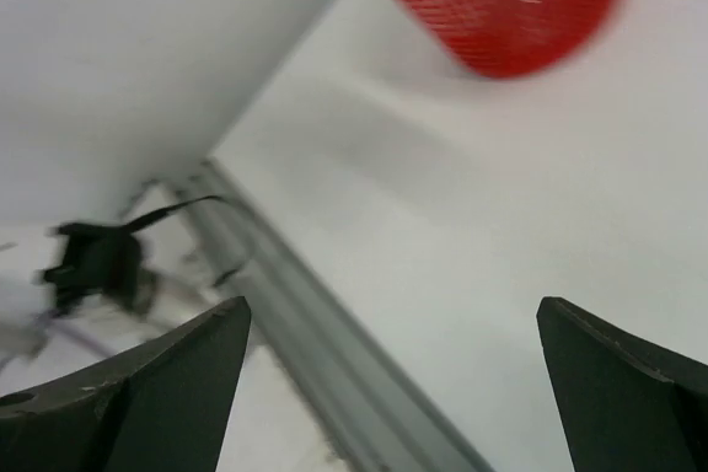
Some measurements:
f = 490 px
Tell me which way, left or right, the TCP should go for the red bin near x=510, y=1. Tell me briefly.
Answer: To bring the tool in line with the red bin near x=510, y=1, nudge it right.
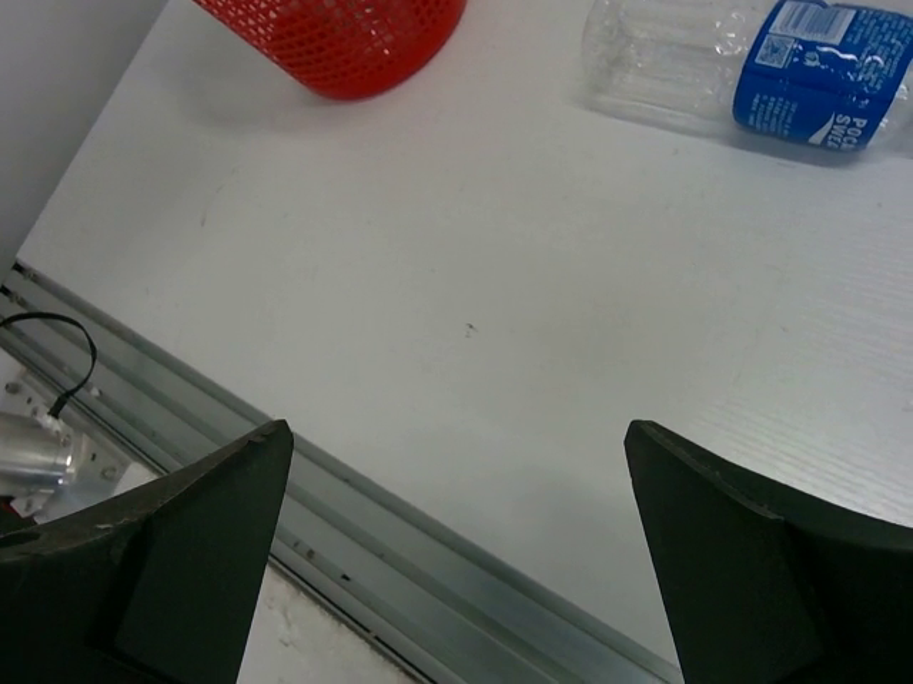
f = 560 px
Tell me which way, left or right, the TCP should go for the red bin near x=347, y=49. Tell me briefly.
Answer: To bring the tool in line with the red bin near x=347, y=49, nudge it left.
